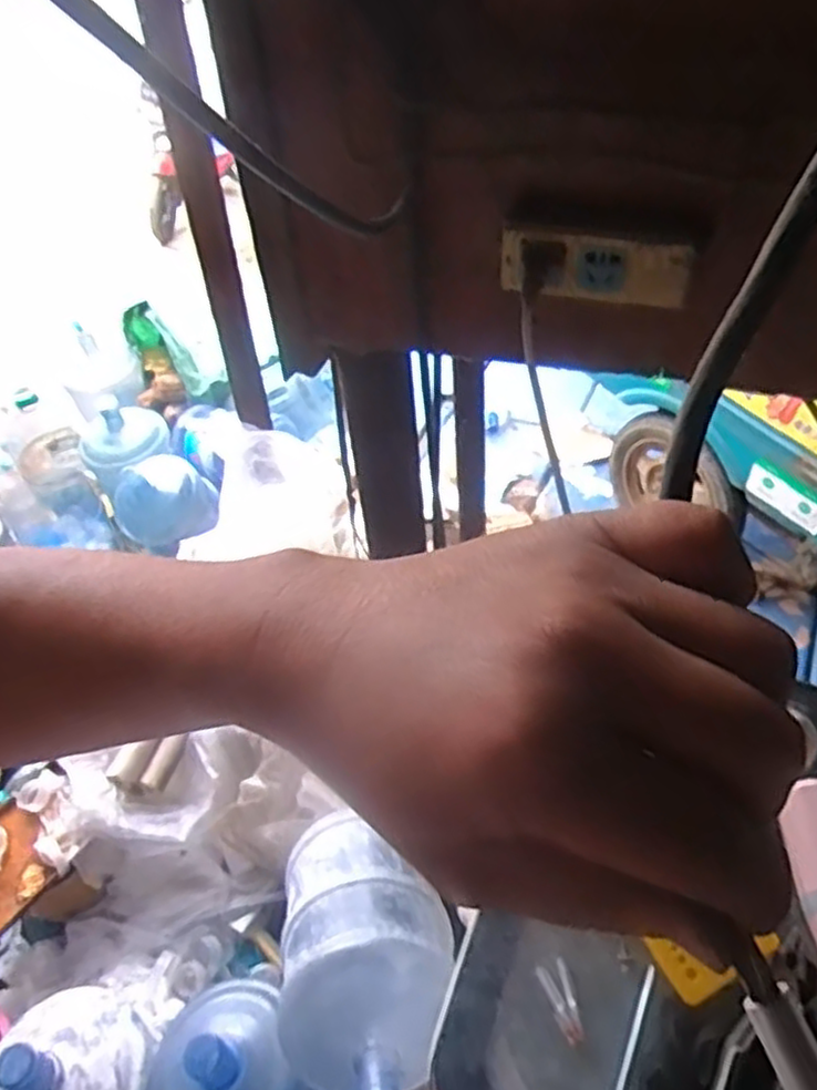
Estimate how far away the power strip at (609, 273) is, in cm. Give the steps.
Opposite edges: (500, 258), (690, 277)
Real size: about 13.1 cm
Size in the image = sqrt((690 - 500)^2 + (277 - 258)^2) = 191 px
Focal length: about 790 px
Depth = focal length * real size / size in the image = 790 * 13.1 / 191 = 54.2 cm
